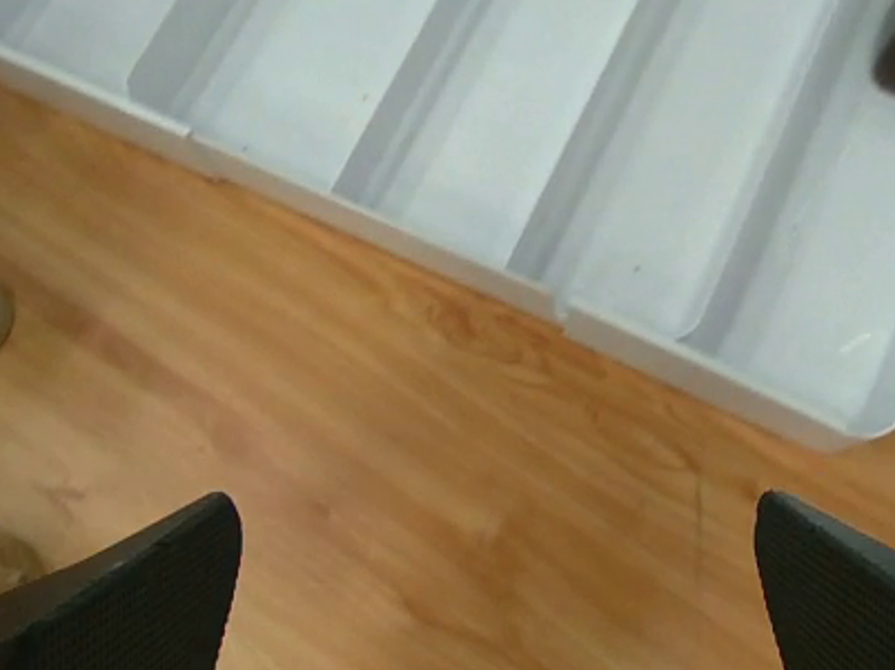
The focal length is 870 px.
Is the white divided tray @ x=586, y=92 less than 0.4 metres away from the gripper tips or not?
yes
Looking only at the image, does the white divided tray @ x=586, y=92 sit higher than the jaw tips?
yes
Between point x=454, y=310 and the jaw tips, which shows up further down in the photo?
the jaw tips
